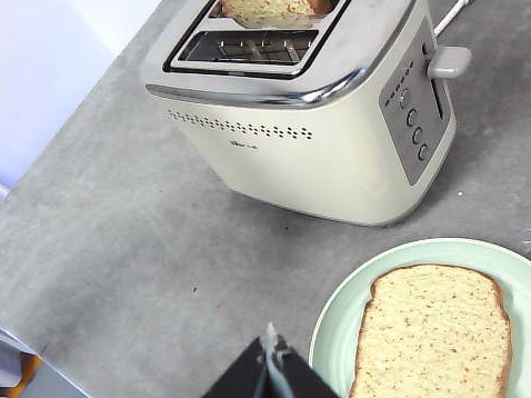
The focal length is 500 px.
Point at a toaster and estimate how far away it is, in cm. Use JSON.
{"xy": [321, 116], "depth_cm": 36.2}
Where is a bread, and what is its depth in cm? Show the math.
Position in the image: (432, 360)
Opposite edges: (357, 356), (510, 356)
Apparent size = 510 - 357 = 153 px
Actual size ~ 11.1 cm
Distance = focal length * actual size / apparent size = 500 * 11.1 / 153 = 36.3 cm
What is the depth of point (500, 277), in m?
0.401
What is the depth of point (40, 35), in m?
1.335
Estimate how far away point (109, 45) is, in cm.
147.7
